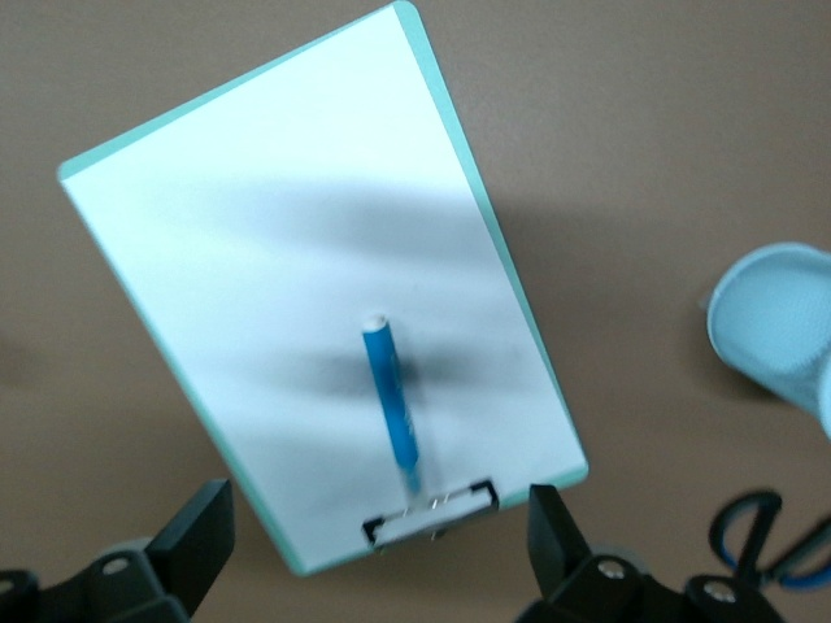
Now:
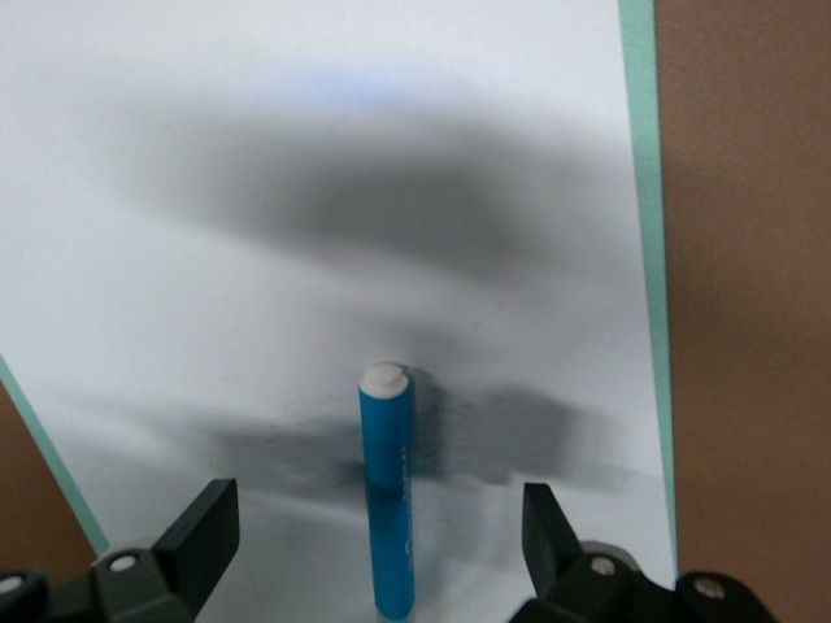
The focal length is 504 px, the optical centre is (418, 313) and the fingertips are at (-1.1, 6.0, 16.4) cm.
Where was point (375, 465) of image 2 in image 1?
[378, 372]
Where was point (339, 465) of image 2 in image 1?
[359, 381]
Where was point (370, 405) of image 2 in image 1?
[369, 338]
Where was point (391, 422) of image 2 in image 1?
[382, 346]
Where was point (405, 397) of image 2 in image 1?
[386, 330]
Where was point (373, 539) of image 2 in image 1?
[386, 417]
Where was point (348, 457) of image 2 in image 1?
[364, 376]
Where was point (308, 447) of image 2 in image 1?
[340, 374]
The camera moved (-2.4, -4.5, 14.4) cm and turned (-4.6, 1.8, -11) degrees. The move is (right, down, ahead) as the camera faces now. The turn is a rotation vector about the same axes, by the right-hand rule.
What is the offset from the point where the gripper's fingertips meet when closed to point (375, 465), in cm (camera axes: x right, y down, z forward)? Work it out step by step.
Match in image 1: (378, 372)
Lens distortion: small
Corrected for the turn = (378, 372) rotated by (4.6, -1.8, 11) degrees = (356, 321)
Shift in y = 321 − 465 = -144 px
Pixels from centre = 321 − 313 = 8 px
Depth = (focal length × move down − pixels from centre × move ahead) ÷ shift = (504 × (-4.5) − 8 × 14.4) ÷ (-144) = (-2268 − 115.2) ÷ (-144) = -2383.2 ÷ (-144) = 16.5 cm
Right of the camera = (x − centre x) × depth ÷ focal length = (375 − 418) × 16.5 ÷ 504 = -1.4 cm
Down from the camera = (y − centre y) × depth ÷ focal length = (465 − 313) × 16.5 ÷ 504 = 5.0 cm
Offset = (right, down, depth) − fingertips = (-1.4, 5.0, 16.5) − (-1.1, 6.0, 16.4) = (-0.3, -1.0, 0.1) cm
Between the fingers? yes
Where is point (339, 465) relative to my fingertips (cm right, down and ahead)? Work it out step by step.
Match in image 1: (359, 381)
Lens distortion: small
Corrected for the turn = (359, 381) rotated by (4.6, -1.8, 11) degrees = (335, 327)
Shift in y = 327 − 465 = -138 px
Pixels from centre = 327 − 313 = 14 px
Depth = (focal length × move down − pixels from centre × move ahead) ÷ shift = (504 × (-4.5) − 14 × 14.4) ÷ (-138) = (-2268 − 201.6) ÷ (-138) = -2469.6 ÷ (-138) = 17.9 cm
Right of the camera = (x − centre x) × depth ÷ focal length = (339 − 418) × 17.9 ÷ 504 = -2.8 cm
Down from the camera = (y − centre y) × depth ÷ focal length = (465 − 313) × 17.9 ÷ 504 = 5.4 cm
Offset = (right, down, depth) − fingertips = (-2.8, 5.4, 17.9) − (-1.1, 6.0, 16.4) = (-1.7, -0.6, 1.5) cm
Between the fingers? no
